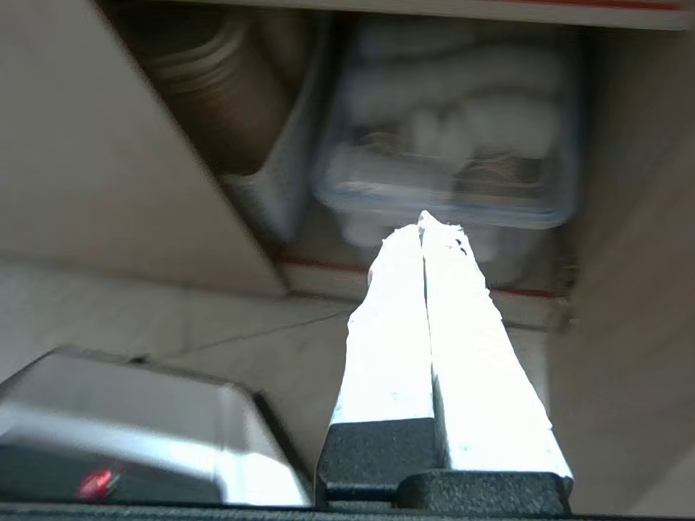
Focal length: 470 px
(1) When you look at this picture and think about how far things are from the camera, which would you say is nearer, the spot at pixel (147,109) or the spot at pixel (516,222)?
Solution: spot at pixel (147,109)
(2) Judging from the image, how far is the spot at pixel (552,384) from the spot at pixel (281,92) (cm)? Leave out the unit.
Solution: 53.6
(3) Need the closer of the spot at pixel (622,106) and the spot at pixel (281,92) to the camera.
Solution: spot at pixel (622,106)
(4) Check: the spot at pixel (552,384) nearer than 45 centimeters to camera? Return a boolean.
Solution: false
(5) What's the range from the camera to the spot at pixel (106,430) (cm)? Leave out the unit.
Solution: 49.8
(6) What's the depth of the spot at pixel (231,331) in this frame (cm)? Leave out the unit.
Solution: 81.2
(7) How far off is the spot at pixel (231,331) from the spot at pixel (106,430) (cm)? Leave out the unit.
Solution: 32.3
